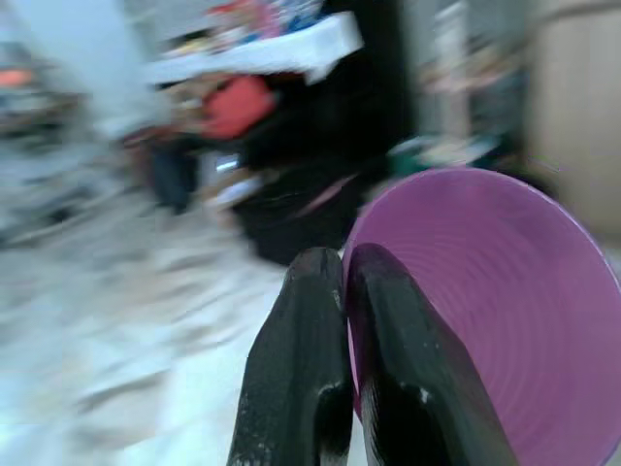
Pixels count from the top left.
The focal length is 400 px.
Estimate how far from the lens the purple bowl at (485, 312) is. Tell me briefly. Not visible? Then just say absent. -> I'd estimate 12.6 cm.
